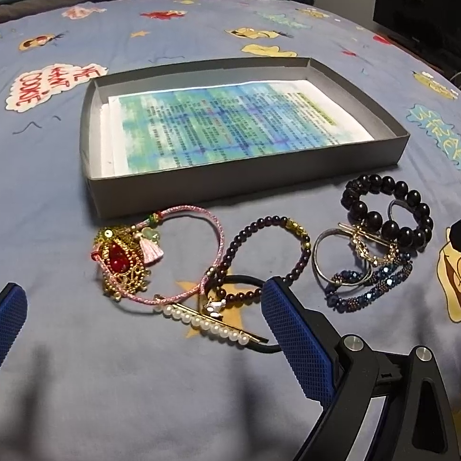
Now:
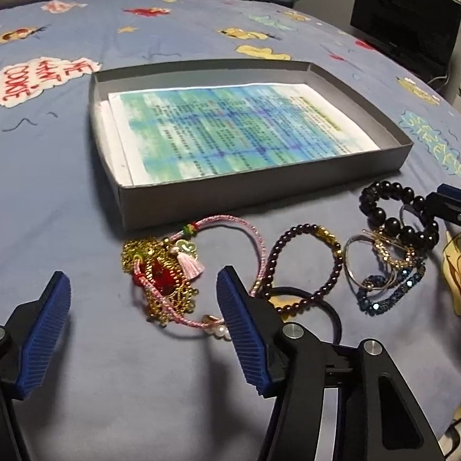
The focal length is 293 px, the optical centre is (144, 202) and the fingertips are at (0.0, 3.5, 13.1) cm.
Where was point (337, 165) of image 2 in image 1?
[320, 157]
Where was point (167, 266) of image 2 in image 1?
[124, 249]
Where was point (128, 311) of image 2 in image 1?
[88, 286]
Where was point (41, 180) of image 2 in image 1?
[38, 176]
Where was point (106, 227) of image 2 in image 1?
[87, 215]
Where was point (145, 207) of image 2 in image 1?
[114, 198]
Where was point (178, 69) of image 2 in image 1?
[175, 71]
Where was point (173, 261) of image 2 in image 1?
[135, 246]
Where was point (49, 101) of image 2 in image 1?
[56, 105]
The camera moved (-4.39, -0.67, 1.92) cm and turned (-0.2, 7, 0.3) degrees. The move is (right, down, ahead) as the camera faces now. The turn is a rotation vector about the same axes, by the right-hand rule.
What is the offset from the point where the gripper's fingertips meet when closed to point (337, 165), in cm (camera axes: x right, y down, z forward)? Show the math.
In image 1: (320, 157)
Lens distortion: too large to triangulate
Depth ≈ 18.1 cm
Right of the camera ≈ 14.3 cm
Down from the camera ≈ -2.7 cm
From the fingertips = (right, down, depth) − fingertips = (14.3, -2.7, 18.1) − (0.0, 3.5, 13.1) = (14.3, -6.2, 5.0) cm
Between the fingers? no
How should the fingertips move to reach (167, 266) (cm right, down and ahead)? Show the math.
In image 1: (124, 249)
Lens distortion: small
With the camera's turn undone = (124, 249) rotated by (0.2, -7, -0.3) degrees = (88, 249)
Parallax in x = 88 − 167 = -79 px
Pixels from centre = 88 − 144 = -56 px
Depth = (focal length × move right − pixels from centre × move ahead) / parallax = (293 × (-4.39) − (-56) × 1.92) / (-79) = (-1286.27 − (-107.52)) / (-79) = -1178.75 / (-79) = 14.9 cm
Right of the camera = (x − centre x) × depth / focal length = (167 − 144) × 14.9 / 293 = 1.2 cm
Down from the camera = (y − centre y) × depth / focal length = (266 − 202) × 14.9 / 293 = 3.3 cm
From the fingertips = (right, down, depth) − fingertips = (1.2, 3.3, 14.9) − (0.0, 3.5, 13.1) = (1.2, -0.2, 1.8) cm
Between the fingers? no
